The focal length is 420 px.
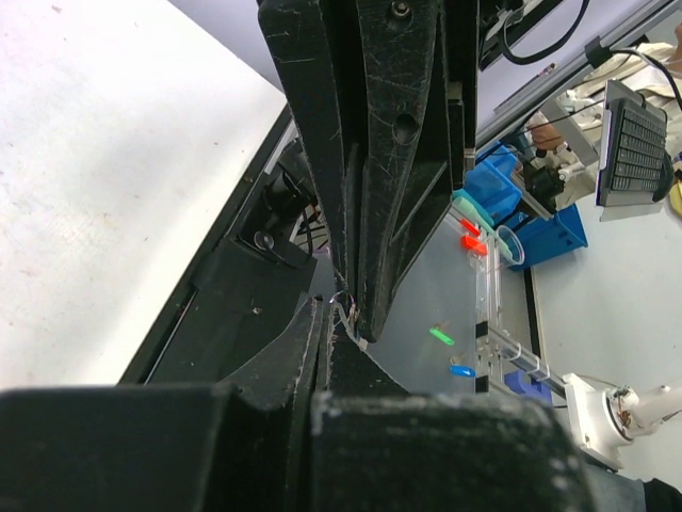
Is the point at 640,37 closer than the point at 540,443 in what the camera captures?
No

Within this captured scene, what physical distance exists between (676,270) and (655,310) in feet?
0.78

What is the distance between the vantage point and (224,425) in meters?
0.04

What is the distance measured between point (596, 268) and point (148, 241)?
2613 mm

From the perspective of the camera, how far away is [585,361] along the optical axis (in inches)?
87.53

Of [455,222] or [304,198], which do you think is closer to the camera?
[304,198]

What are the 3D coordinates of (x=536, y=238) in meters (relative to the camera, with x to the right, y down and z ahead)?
(1.221, -0.138, 2.576)

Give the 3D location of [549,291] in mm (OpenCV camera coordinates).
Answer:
(1327, 195, 2626)

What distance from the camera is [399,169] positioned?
14.1 centimetres

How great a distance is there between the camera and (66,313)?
0.41 metres

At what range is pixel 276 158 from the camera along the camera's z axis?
2.240 feet

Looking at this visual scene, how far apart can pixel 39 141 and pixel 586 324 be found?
257.7 cm

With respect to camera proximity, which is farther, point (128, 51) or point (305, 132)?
point (128, 51)

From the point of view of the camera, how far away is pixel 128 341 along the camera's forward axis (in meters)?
0.43

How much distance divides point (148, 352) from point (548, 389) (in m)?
0.82

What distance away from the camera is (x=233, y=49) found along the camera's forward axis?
0.77 metres

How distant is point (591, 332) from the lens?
2.27 meters

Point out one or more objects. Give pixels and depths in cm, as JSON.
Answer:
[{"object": "small green tag", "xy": [441, 336], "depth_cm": 74.5}]
